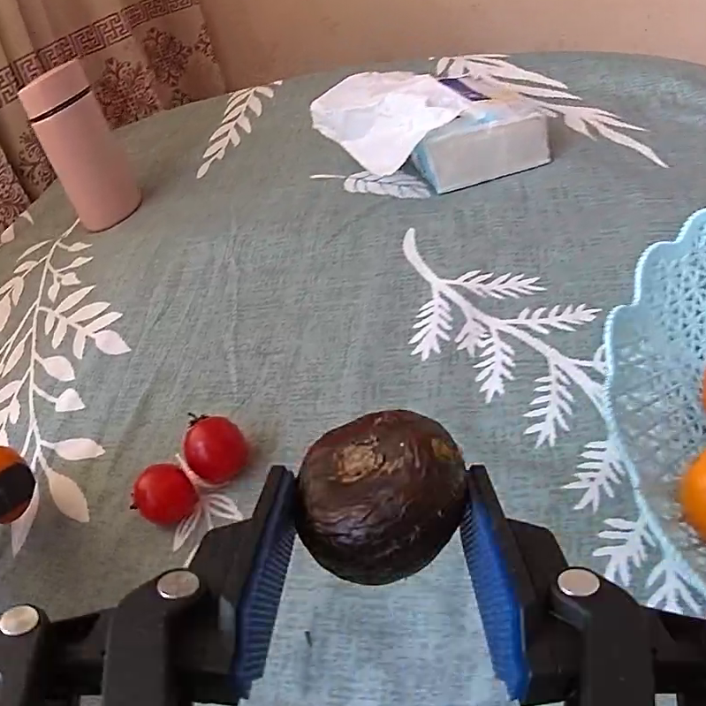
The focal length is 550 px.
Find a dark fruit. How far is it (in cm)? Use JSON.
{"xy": [386, 479], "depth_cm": 11.0}
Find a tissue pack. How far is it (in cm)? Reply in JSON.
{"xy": [499, 136], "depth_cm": 34.8}
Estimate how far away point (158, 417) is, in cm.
27.7
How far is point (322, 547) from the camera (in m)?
0.110
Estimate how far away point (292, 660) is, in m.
0.173
